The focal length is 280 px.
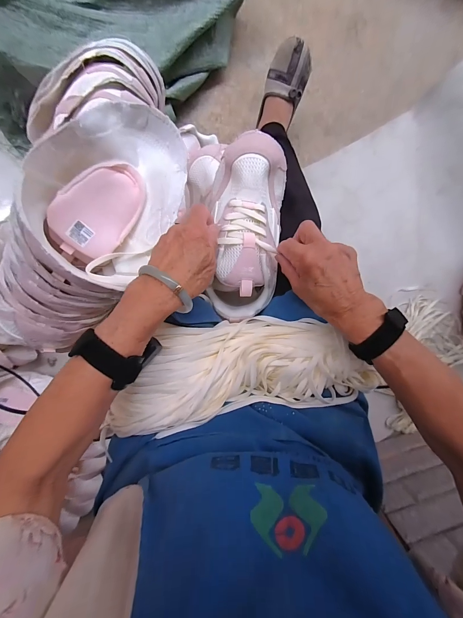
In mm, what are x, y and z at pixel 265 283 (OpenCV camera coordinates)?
(47, -34, 385)

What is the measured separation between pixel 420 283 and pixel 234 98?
69.7 cm

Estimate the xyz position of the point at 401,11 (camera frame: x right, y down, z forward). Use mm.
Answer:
(430, -751, 709)

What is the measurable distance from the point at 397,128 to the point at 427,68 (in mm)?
167

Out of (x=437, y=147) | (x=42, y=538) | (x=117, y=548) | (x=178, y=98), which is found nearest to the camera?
(x=42, y=538)

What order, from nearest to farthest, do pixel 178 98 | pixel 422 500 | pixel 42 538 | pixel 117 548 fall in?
1. pixel 42 538
2. pixel 117 548
3. pixel 422 500
4. pixel 178 98

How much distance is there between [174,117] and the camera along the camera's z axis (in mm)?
657

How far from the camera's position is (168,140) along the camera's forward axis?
343mm

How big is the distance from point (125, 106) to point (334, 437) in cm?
48.3

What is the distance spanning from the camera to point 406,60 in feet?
2.35

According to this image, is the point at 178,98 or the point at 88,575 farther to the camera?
the point at 178,98

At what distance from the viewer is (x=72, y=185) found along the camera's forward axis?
0.33 meters

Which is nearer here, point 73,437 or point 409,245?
point 73,437

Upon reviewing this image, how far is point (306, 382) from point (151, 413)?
0.20 metres

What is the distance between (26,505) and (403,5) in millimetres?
1195

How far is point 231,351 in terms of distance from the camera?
383mm

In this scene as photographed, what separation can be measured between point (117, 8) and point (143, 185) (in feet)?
1.68

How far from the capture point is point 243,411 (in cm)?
37.3

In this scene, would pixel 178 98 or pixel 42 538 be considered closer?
pixel 42 538

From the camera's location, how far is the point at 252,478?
27.7 centimetres

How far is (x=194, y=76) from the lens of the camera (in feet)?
2.16

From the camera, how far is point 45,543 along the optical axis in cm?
20.0

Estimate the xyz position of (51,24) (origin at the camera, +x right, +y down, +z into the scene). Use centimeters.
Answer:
(-34.5, -54.5, 53.8)
